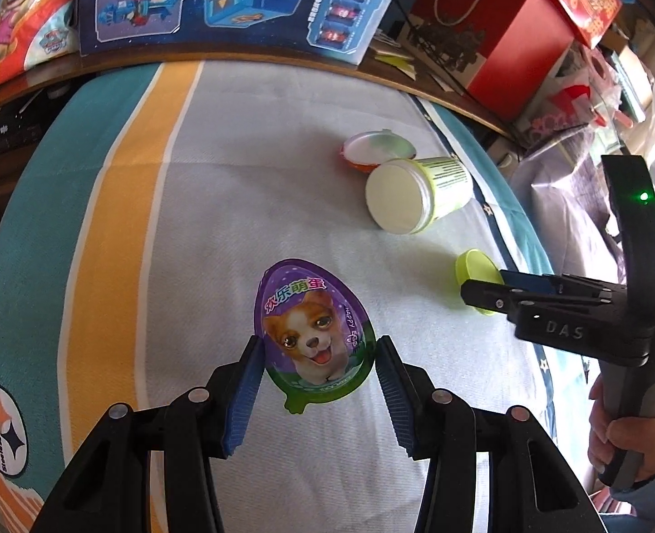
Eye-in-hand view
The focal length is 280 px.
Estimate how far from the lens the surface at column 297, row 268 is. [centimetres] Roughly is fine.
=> About 12 centimetres from the camera.
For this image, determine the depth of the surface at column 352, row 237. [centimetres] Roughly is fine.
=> Its depth is about 19 centimetres.
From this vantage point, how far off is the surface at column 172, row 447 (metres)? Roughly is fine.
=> I'd say 0.05 metres.
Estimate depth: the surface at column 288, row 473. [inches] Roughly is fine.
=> 4 inches from the camera.
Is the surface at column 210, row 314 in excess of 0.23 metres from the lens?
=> no
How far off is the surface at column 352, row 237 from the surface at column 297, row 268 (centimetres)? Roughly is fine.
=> approx 8 centimetres
